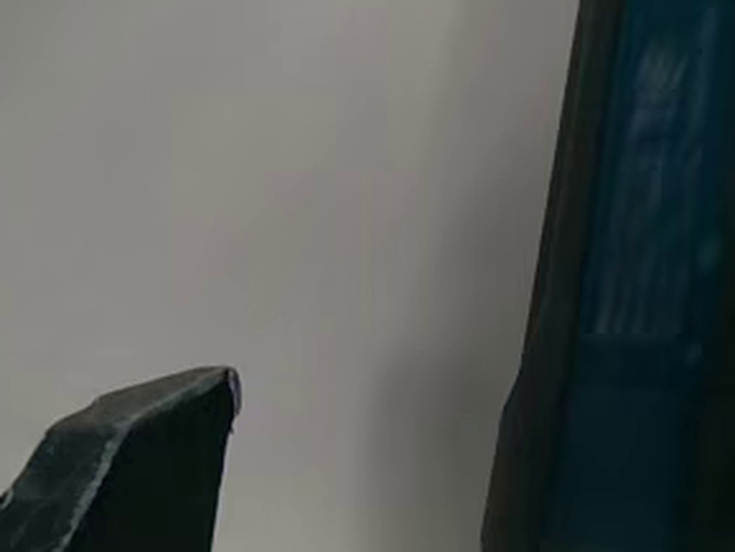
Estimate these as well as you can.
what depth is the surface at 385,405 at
Around 4.8 in.
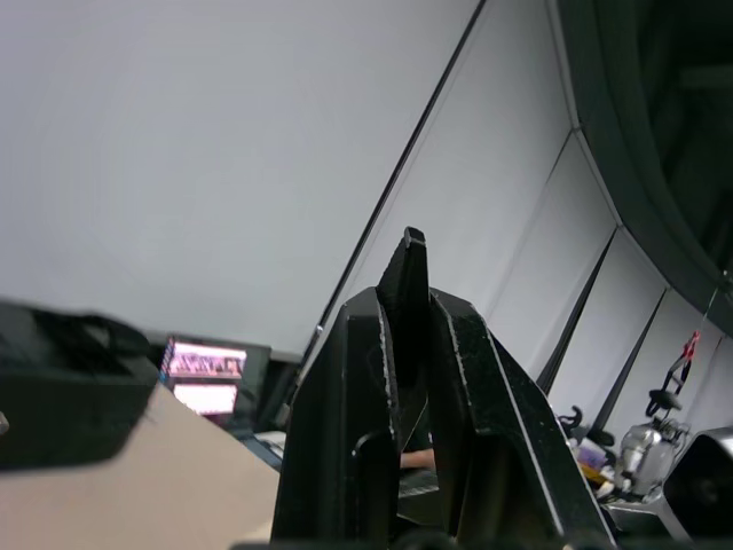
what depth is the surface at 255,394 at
Around 41.5 in.
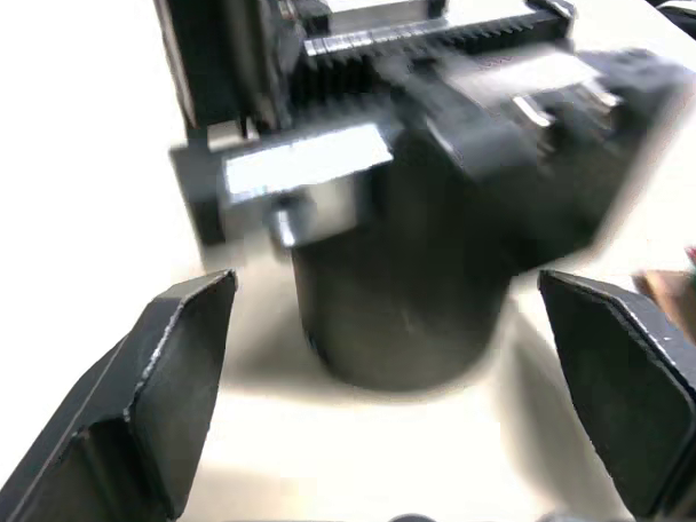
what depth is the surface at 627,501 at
Around 2.8 in.
